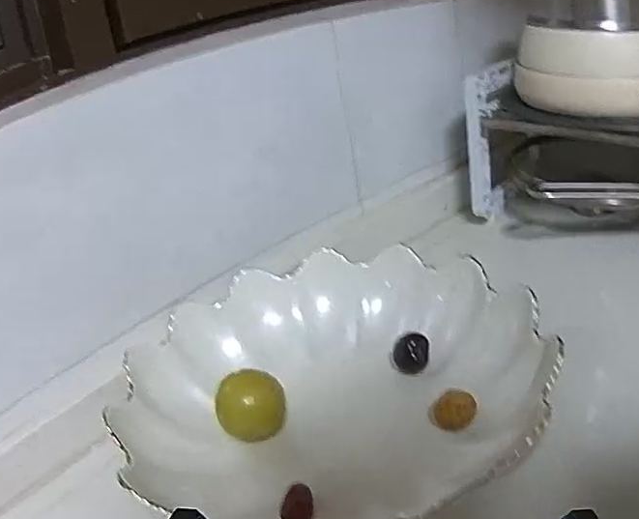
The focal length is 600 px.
Pixel (89,416) appears at a camera distance of 42.2 centimeters.
The 3D distance between pixel (302,464) and pixel (89,416) comes to 17.8 centimeters.
Pixel (445,256) sits 58.8 centimeters from the camera.
Pixel (52,78) is at a depth of 43.5 centimeters.
Pixel (548,234) has a depth from the camera of 60.0 centimeters.
Seen from the camera, pixel (209,288) lies at a depth of 49.6 centimeters.
As the crow flies, pixel (209,288) to pixel (52,78) is 22.3 centimeters.
distance from pixel (445,256) to pixel (220,276) is roughly 22.7 centimeters
